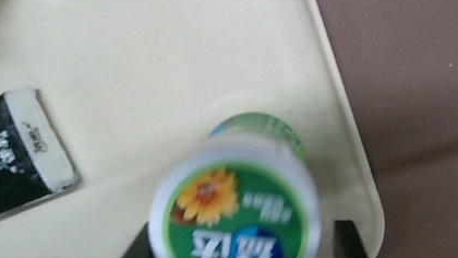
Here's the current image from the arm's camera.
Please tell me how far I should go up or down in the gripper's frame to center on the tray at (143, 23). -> 0.079 metres up
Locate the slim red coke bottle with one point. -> not in the image
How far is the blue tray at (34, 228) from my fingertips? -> no blue tray in this image
